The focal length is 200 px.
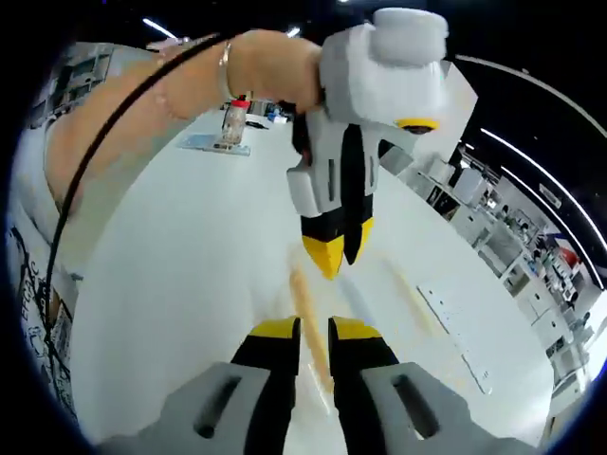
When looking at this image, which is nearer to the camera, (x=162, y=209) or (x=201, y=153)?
(x=162, y=209)

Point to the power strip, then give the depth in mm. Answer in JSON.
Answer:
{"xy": [455, 332], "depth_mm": 275}

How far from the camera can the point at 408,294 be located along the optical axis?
1.069 ft

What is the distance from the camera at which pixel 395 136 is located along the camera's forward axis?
268.8 centimetres

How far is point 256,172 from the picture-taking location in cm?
51.5

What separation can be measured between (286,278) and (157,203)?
0.908 feet

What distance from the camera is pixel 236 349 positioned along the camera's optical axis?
0.169 meters

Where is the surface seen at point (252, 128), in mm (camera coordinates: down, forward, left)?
(-569, 964, 339)

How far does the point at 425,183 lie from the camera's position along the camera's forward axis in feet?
9.630

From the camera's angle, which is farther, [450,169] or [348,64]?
[450,169]

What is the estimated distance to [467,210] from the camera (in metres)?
1.764

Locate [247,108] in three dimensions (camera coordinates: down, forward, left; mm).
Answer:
(-424, 567, 231)

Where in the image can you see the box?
[303, 296]

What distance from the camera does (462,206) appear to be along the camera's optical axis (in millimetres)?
1819

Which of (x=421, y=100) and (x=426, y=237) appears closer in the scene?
(x=421, y=100)

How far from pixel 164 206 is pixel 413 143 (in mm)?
2969

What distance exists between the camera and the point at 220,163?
1.604 ft

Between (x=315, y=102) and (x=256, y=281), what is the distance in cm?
21.9

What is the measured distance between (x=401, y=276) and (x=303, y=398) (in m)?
0.295
